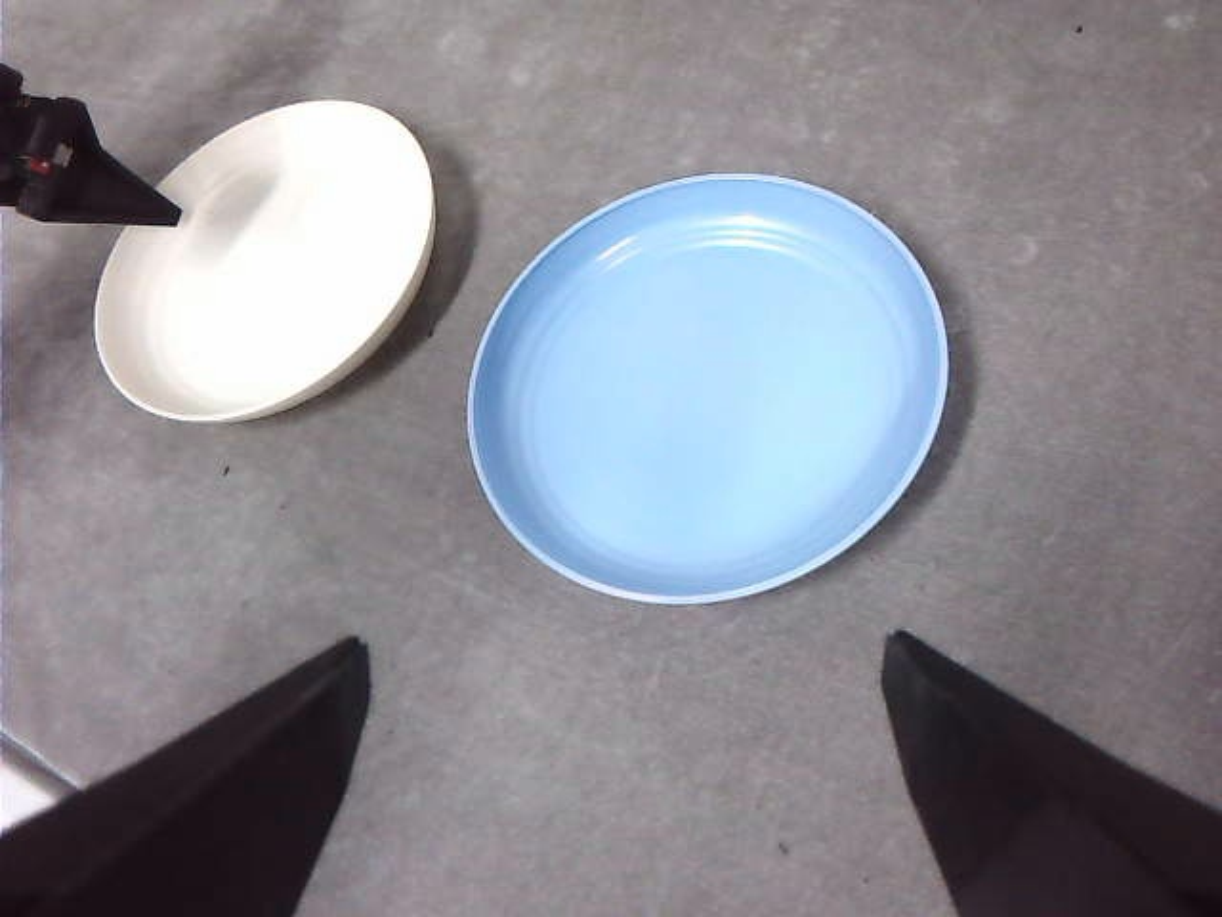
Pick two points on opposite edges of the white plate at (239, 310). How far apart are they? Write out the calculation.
Real size ≈ 19.6 cm
Edges: (134, 400), (405, 129)
Size in pixels = √((405 − 134)² + (400 − 129)²) = 383 px
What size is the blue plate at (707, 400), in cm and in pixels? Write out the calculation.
Real size ≈ 19.6 cm
Edges: (489, 498), (926, 279)
Size in pixels = √((926 − 489)² + (498 − 279)²) = 489 px
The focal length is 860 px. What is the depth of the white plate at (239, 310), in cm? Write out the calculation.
Distance from the camera = focal length × real size ÷ size in pixels = 860 × 19.6 ÷ 383 = 44.0 cm
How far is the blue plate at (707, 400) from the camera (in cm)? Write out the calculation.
Distance from the camera = focal length × real size ÷ size in pixels = 860 × 19.6 ÷ 489 = 34.5 cm
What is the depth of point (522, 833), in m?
0.32
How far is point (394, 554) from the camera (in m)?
0.39
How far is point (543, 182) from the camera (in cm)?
45.6
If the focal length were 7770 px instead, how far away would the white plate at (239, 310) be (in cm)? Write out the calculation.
Distance from the camera = focal length × real size ÷ size in pixels = 7770 × 19.6 ÷ 383 = 397.6 cm
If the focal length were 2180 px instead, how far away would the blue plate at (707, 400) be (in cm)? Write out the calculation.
Distance from the camera = focal length × real size ÷ size in pixels = 2180 × 19.6 ÷ 489 = 87.4 cm
